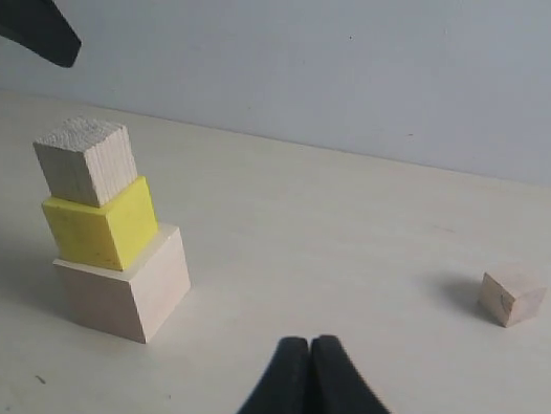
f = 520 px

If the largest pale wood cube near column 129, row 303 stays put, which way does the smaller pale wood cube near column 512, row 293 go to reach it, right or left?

Left.

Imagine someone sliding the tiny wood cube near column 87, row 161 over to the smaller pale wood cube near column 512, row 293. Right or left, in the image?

Right.

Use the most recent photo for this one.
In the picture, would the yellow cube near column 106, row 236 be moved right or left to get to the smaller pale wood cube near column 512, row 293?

Right.

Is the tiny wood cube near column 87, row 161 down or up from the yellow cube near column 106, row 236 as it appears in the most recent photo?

Up.

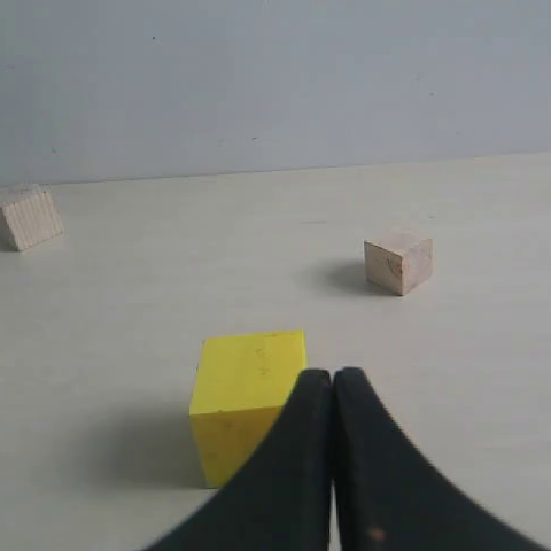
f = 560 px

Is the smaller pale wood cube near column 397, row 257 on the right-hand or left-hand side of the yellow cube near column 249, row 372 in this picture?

Right.

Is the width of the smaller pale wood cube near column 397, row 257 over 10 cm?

No.

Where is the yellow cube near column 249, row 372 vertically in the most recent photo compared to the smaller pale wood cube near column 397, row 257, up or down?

Down.

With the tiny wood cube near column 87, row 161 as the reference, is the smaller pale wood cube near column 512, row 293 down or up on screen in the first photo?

Down.

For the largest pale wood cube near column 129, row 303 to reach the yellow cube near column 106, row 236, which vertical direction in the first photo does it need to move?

Up.

